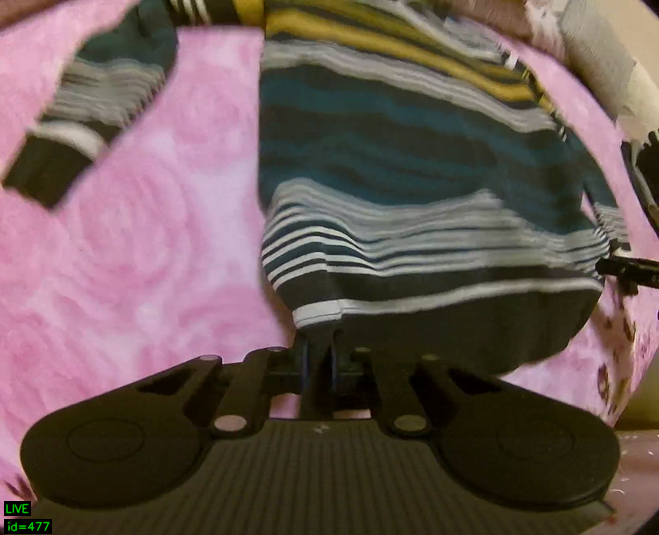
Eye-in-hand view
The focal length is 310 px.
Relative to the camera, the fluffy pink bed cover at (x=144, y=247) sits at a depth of 0.177 m.
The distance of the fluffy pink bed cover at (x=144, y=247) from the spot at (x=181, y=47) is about 0.228 m.
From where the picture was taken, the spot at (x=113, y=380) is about 0.149 m away.
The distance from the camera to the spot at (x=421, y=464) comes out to 0.050 m.
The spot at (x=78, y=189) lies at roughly 0.169 m from the camera.
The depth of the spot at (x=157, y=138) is 0.197 m.
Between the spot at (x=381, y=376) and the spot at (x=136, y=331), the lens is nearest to the spot at (x=381, y=376).
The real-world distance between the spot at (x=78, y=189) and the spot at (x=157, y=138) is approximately 0.075 m.
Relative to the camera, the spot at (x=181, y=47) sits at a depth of 0.231 m.
